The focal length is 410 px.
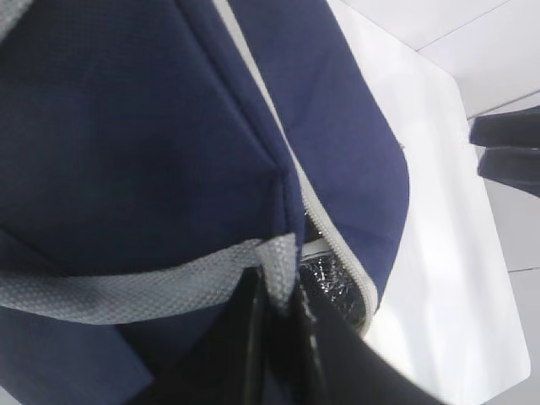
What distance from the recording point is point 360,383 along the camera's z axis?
0.070 metres

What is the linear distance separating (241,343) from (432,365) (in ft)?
1.776

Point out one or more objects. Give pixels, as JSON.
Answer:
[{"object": "lunch bag", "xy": [126, 126]}]

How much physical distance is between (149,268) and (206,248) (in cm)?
1.8

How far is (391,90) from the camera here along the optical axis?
2.187ft

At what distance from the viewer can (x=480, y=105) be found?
3.105 ft

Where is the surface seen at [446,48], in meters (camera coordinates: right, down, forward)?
(0.327, -0.259, 0.775)

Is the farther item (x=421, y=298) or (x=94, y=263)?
(x=421, y=298)

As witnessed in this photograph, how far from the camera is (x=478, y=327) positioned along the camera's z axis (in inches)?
26.11

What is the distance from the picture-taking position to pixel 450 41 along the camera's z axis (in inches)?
29.87

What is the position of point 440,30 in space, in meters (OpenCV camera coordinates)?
(0.296, -0.275, 0.730)

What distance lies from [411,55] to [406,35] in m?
0.044

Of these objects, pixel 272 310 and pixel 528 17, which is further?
pixel 528 17

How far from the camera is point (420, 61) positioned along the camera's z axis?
0.786 metres

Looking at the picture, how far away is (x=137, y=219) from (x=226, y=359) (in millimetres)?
57

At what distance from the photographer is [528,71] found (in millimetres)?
842

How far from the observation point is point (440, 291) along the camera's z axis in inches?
23.83
